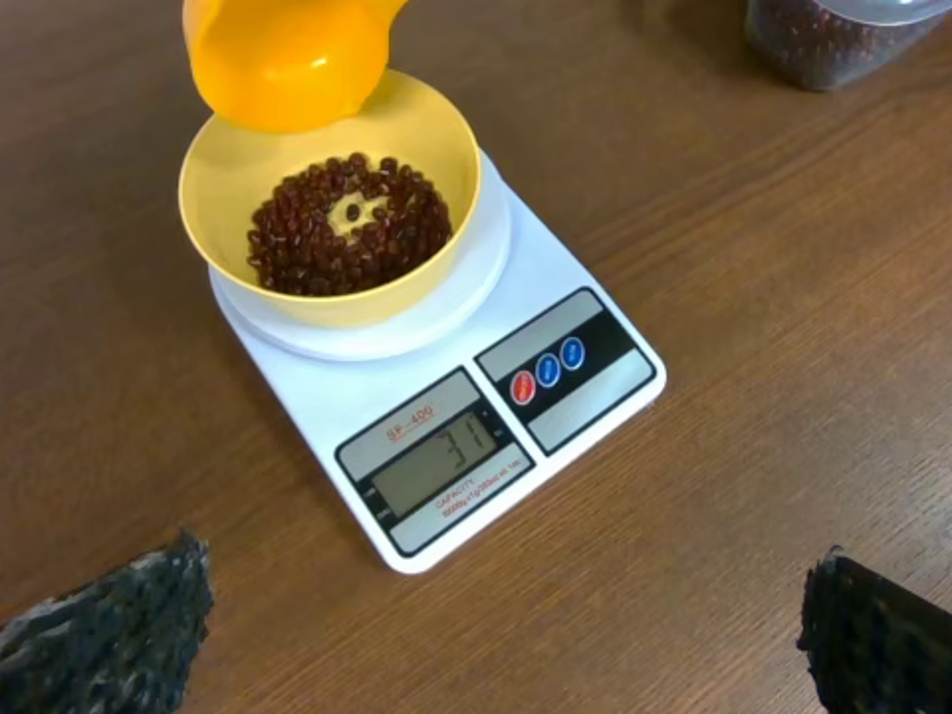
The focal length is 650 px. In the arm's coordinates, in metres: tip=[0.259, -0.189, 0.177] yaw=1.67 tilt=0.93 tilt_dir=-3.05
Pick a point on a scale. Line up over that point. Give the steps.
Scale: at (451, 399)
Where the gripper would land: (502, 651)
Offset right in the picture: about -0.025 m
Offset up in the picture: about 0.101 m
Picture right, in the arm's axes = (cos(yaw), sin(yaw)) = (cos(1.67), sin(1.67)) = (-0.099, 0.995)
Picture up, in the arm's axes = (-sin(yaw), cos(yaw)) = (-0.995, -0.099)
Move = offset right * picture right + offset up * picture up = -0.025 * (-0.099, 0.995) + 0.101 * (-0.995, -0.099) = (-0.098, -0.035) m
New position = tip + move = (0.259, -0.189) + (-0.098, -0.035) = (0.161, -0.224) m
Length of the move = sqrt((-0.098)^2 + (-0.035)^2) = 0.104 m
Already lined up (within 0.02 m)? 0.104 >= 0.02, so no
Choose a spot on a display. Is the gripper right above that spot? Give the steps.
Display: at (457, 447)
Where the gripper would land: (502, 651)
Offset right in the picture: about -0.021 m
Offset up in the picture: about 0.080 m
Picture right, in the arm's axes = (cos(yaw), sin(yaw)) = (cos(1.67), sin(1.67)) = (-0.099, 0.995)
Picture up, in the arm's axes = (-sin(yaw), cos(yaw)) = (-0.995, -0.099)
Move = offset right * picture right + offset up * picture up = -0.021 * (-0.099, 0.995) + 0.080 * (-0.995, -0.099) = (-0.078, -0.029) m
New position = tip + move = (0.259, -0.189) + (-0.078, -0.029) = (0.181, -0.218) m
Length of the move = sqrt((-0.078)^2 + (-0.029)^2) = 0.083 m
Lined up (within 0.02 m)? 0.083 >= 0.02, so no
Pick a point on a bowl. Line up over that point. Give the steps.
Bowl: at (407, 127)
Where the gripper would land: (502, 651)
Offset right in the picture: about -0.049 m
Offset up in the picture: about 0.217 m
Picture right, in the arm's axes = (cos(yaw), sin(yaw)) = (cos(1.67), sin(1.67)) = (-0.099, 0.995)
Picture up, in the arm's axes = (-sin(yaw), cos(yaw)) = (-0.995, -0.099)
Move = offset right * picture right + offset up * picture up = -0.049 * (-0.099, 0.995) + 0.217 * (-0.995, -0.099) = (-0.211, -0.070) m
New position = tip + move = (0.259, -0.189) + (-0.211, -0.070) = (0.048, -0.259) m
Length of the move = sqrt((-0.211)^2 + (-0.070)^2) = 0.222 m
Already lined up (within 0.02 m)? 0.222 >= 0.02, so no
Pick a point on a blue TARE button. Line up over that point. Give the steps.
Blue TARE button: at (570, 350)
Where the gripper would land: (502, 651)
Offset right in the picture: about 0.029 m
Offset up in the picture: about 0.129 m
Picture right, in the arm's axes = (cos(yaw), sin(yaw)) = (cos(1.67), sin(1.67)) = (-0.099, 0.995)
Picture up, in the arm's axes = (-sin(yaw), cos(yaw)) = (-0.995, -0.099)
Move = offset right * picture right + offset up * picture up = 0.029 * (-0.099, 0.995) + 0.129 * (-0.995, -0.099) = (-0.131, 0.016) m
New position = tip + move = (0.259, -0.189) + (-0.131, 0.016) = (0.128, -0.173) m
Length of the move = sqrt((-0.131)^2 + 0.016^2) = 0.132 m
Already lined up (within 0.02 m)? 0.132 >= 0.02, so no
